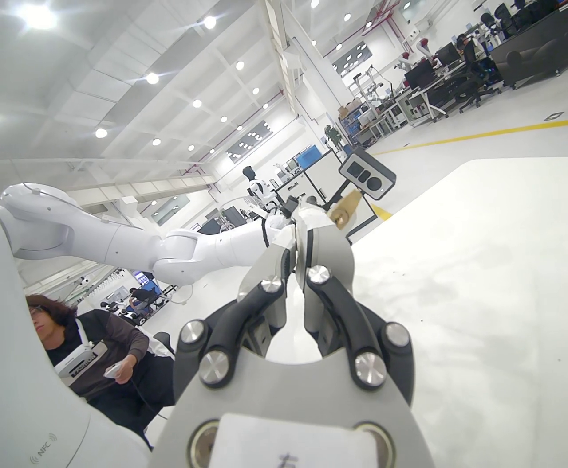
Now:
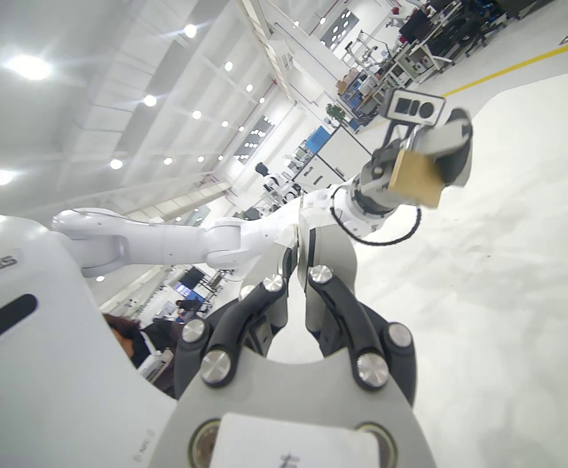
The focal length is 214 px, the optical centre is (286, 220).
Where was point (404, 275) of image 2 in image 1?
hidden
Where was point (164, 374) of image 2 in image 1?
[93, 368]
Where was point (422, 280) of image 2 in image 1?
hidden
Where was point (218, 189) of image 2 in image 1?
[202, 181]
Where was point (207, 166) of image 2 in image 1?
[196, 157]
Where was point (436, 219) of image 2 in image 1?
[388, 269]
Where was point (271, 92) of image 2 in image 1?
[276, 100]
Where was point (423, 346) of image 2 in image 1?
hidden
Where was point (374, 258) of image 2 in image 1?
hidden
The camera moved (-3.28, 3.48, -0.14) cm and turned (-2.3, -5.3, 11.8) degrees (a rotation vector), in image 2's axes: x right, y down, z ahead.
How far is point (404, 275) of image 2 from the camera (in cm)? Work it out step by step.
Match in image 1: hidden, so can't triangulate
Depth by eye: about 37.2 cm
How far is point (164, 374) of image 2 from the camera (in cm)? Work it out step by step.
Match in image 1: (93, 368)
Lens distortion: too large to triangulate
Depth by eye: about 92.3 cm
